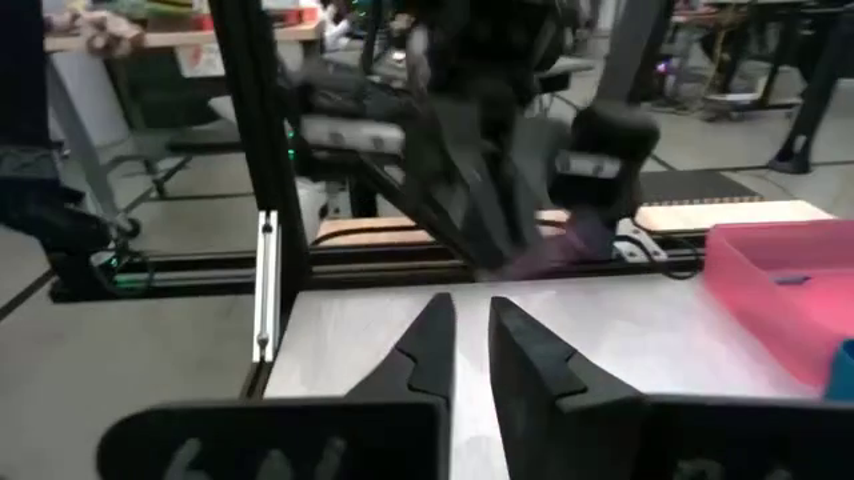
Q: Could you tell me the side and height adjustment to line the gripper up with the pink tray located at (795, 315)?
A: 30.4 centimeters right, 13.4 centimeters down.
